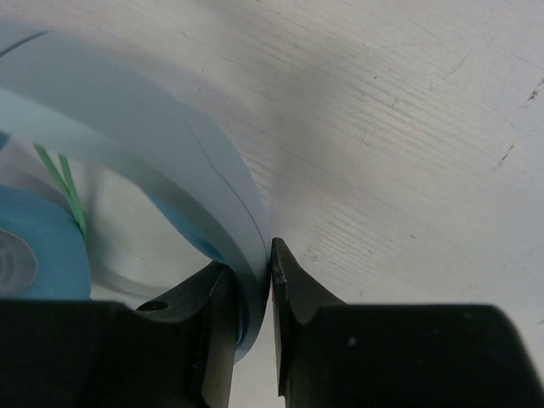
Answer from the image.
how far away is the surface at [87, 92] from the camera in this shot
73 mm
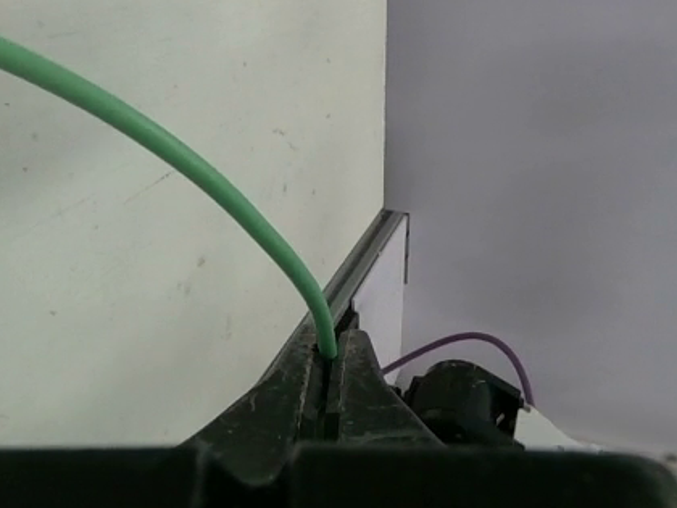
how far away is the surface at [643, 116] from the camera in this shot
584 mm
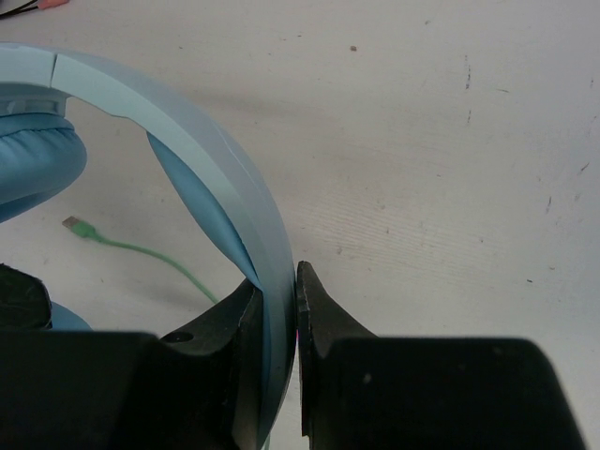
how far away is the headband at [192, 131] from the camera in this shot
101 mm
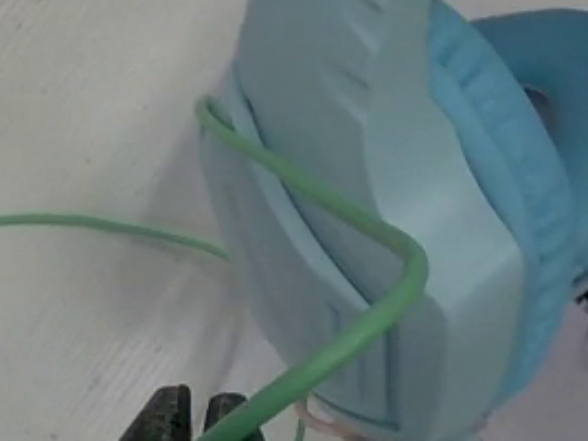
how far away is the headphones at [349, 66] from the camera in this shot
158 mm
